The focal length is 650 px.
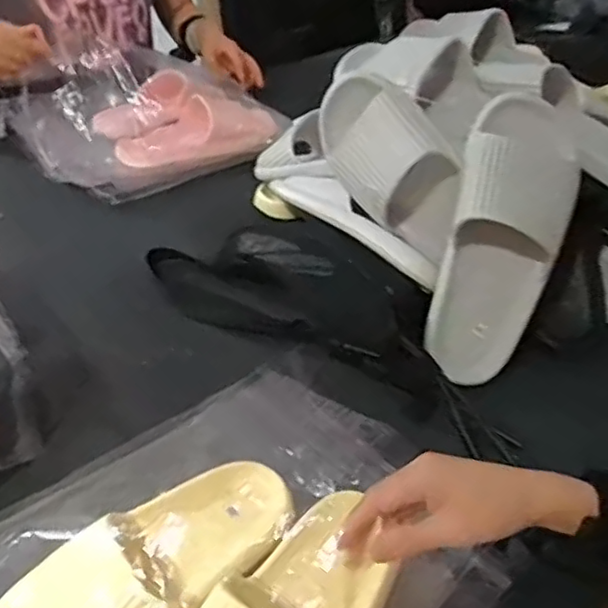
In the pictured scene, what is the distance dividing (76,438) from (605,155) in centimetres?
60.3

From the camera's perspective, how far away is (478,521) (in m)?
0.423

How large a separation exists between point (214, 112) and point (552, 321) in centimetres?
60.6

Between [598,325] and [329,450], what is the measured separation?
352 mm

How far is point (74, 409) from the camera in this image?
1.847 ft

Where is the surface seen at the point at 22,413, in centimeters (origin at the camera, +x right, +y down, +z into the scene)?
(-23.3, 9.1, 53.4)

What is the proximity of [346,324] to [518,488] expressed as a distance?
0.894ft

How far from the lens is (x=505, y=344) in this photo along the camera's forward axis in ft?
2.115

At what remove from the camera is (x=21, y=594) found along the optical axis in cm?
43.0

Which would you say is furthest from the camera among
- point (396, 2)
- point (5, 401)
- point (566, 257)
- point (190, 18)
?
point (396, 2)

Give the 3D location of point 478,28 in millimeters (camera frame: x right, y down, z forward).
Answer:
(233, -368, 862)

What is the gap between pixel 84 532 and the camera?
0.449m

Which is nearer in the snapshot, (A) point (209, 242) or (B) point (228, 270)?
(B) point (228, 270)

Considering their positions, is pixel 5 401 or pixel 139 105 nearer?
pixel 5 401

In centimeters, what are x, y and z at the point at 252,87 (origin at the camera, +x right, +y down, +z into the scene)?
(-9.4, -39.6, 118.2)

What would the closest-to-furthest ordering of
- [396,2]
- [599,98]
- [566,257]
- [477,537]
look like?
[477,537] < [566,257] < [599,98] < [396,2]

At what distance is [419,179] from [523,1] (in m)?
1.474

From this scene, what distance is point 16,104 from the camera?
1005 millimetres

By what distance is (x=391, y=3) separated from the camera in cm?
241.1

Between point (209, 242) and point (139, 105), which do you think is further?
point (139, 105)

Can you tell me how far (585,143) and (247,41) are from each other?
1538mm

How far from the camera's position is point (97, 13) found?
1183mm

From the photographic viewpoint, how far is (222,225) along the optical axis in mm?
879
